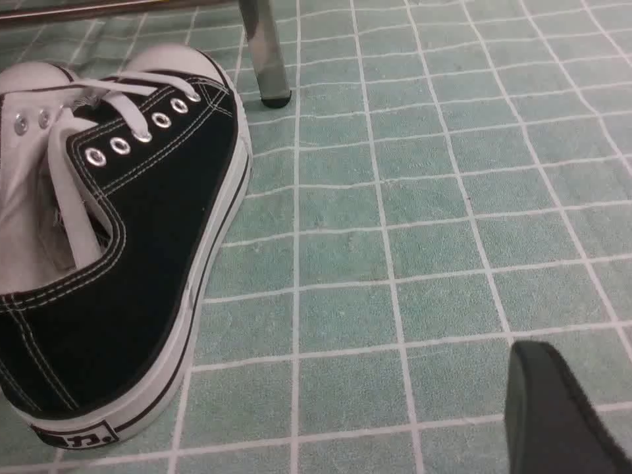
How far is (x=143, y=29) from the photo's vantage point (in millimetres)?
556

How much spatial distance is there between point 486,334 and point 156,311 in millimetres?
144

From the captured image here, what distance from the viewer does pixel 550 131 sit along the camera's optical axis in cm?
36.7

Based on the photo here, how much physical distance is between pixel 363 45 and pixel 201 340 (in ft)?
0.98

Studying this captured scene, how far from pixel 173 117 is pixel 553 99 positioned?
244 millimetres

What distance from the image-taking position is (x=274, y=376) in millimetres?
262

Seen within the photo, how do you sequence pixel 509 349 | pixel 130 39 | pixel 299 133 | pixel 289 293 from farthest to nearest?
pixel 130 39 → pixel 299 133 → pixel 289 293 → pixel 509 349

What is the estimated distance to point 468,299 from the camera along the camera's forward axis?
27.8 centimetres

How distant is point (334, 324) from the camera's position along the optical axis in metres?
0.28

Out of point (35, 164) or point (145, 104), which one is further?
point (145, 104)

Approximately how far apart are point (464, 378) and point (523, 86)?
24.5cm

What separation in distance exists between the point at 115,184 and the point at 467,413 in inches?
7.25

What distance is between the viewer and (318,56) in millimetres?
476

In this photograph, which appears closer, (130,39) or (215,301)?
(215,301)

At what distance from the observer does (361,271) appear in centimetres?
30.1

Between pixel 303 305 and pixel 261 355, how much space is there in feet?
0.11

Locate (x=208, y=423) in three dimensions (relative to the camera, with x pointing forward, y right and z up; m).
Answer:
(0.250, -0.044, -0.077)

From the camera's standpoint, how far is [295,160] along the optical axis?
0.38m

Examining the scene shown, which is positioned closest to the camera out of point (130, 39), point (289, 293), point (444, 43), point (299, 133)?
point (289, 293)

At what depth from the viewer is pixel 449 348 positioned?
0.852 feet

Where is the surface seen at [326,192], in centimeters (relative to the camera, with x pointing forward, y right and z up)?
(35.1, 0.6, 2.6)

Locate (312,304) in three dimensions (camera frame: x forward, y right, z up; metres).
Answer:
(0.290, -0.002, -0.033)

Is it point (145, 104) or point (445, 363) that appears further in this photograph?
point (145, 104)
